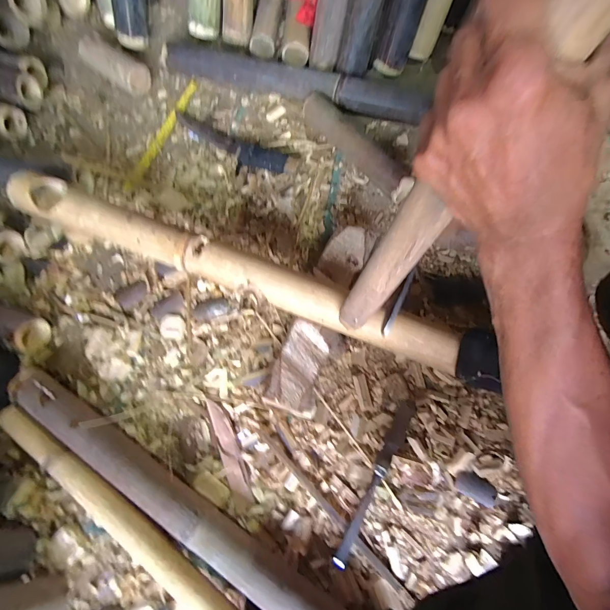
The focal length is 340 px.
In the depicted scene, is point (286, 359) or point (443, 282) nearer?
point (286, 359)

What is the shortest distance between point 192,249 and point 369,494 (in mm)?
455

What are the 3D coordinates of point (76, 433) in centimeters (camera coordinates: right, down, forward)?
(-32.9, 18.5, 48.3)

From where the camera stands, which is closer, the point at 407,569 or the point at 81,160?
the point at 407,569

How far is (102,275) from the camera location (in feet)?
1.991

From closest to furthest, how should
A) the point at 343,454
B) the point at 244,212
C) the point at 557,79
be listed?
the point at 557,79
the point at 343,454
the point at 244,212

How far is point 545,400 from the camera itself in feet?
0.699

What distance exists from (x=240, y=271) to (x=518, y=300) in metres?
0.361

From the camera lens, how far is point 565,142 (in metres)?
0.171

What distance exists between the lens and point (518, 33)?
156 mm

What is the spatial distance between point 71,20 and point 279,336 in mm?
876

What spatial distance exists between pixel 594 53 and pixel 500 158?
0.204 feet

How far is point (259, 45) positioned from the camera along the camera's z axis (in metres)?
0.708

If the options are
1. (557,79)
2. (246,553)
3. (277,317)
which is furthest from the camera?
(277,317)

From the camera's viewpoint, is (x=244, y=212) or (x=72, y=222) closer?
(x=72, y=222)

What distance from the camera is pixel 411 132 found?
677 millimetres

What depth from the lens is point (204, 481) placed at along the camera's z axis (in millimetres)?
499

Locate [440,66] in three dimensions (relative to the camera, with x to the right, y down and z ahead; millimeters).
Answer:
(299, -526, 740)

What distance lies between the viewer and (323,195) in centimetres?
65.6

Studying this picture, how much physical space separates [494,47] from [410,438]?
19.37 inches

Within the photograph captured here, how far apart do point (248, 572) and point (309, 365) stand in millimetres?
274

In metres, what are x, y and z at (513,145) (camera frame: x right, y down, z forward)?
(0.109, -0.083, 0.175)

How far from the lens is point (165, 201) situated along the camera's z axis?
0.657 meters
